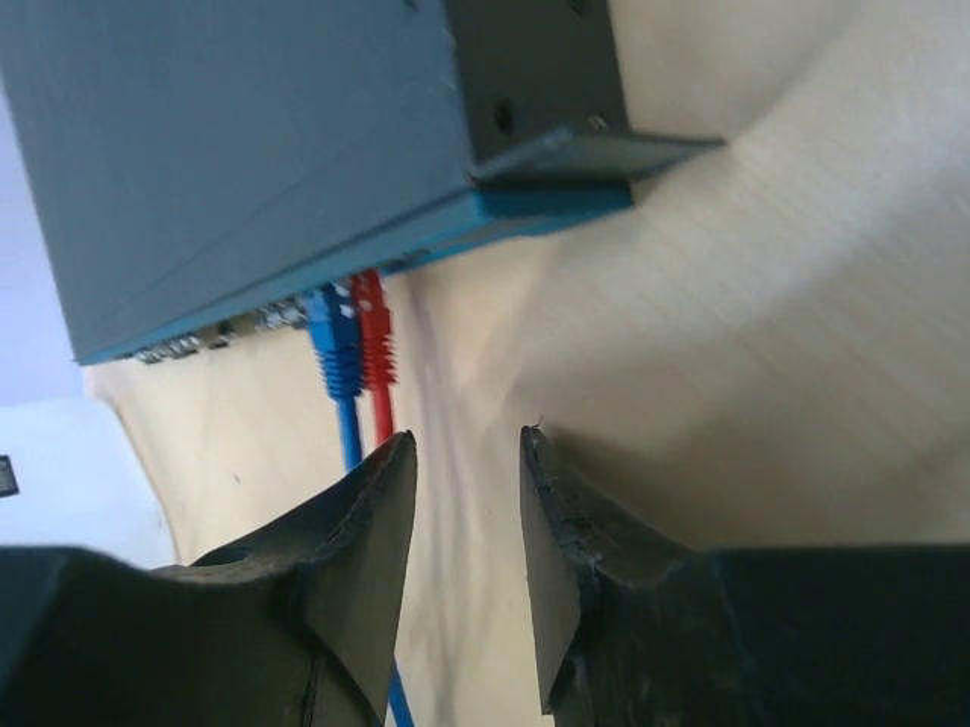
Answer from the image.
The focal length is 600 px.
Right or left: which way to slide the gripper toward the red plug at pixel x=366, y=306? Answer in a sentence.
Measured against the claw, the red plug at pixel x=366, y=306 lies left.

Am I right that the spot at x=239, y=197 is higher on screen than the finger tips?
Yes.

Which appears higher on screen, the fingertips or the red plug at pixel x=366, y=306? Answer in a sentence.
The red plug at pixel x=366, y=306 is higher in the picture.

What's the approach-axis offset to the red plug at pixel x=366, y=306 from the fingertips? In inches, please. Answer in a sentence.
The remaining forward travel before the fingers are even with the red plug at pixel x=366, y=306 is 1.4 in.

